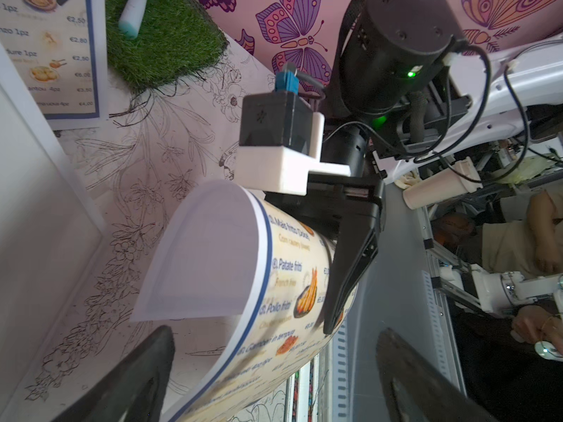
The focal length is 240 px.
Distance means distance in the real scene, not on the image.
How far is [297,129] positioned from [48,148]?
16.4 centimetres

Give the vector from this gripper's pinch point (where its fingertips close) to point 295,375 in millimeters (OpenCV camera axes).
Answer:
(22, 179, 260)

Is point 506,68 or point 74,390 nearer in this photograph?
point 74,390

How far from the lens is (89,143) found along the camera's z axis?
0.945ft

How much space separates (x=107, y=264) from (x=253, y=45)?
545 millimetres

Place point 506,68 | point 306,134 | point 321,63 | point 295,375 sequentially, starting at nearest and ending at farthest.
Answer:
point 306,134
point 506,68
point 295,375
point 321,63

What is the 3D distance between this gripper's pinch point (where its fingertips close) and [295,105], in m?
0.095

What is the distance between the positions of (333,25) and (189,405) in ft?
2.089

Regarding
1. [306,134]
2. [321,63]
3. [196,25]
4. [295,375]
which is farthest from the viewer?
[321,63]

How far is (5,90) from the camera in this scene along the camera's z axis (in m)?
0.112

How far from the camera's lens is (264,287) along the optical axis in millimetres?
88

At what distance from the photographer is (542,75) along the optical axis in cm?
24.8

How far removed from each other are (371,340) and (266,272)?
0.490m

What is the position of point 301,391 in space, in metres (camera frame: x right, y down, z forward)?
(0.028, 0.250, 0.354)

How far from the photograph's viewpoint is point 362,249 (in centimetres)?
15.4

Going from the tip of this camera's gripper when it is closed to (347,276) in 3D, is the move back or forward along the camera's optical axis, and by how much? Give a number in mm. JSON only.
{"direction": "forward", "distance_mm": 56}

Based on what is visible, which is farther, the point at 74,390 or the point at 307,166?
the point at 74,390

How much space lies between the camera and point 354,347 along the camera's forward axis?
0.449 meters

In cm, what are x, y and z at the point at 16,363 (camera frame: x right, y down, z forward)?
(-22.7, 12.3, 20.0)

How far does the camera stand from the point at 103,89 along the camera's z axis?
0.908ft

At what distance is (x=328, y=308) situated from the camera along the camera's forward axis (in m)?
0.155

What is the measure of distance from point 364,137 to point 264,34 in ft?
1.568

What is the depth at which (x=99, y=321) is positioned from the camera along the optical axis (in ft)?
0.795

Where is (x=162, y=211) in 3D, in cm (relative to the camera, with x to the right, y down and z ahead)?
(-15.9, 0.0, 31.4)

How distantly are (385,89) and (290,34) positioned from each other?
478mm

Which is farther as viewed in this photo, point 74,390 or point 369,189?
point 74,390

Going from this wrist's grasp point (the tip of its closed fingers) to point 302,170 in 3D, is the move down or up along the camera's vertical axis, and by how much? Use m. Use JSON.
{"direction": "up", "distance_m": 0.068}
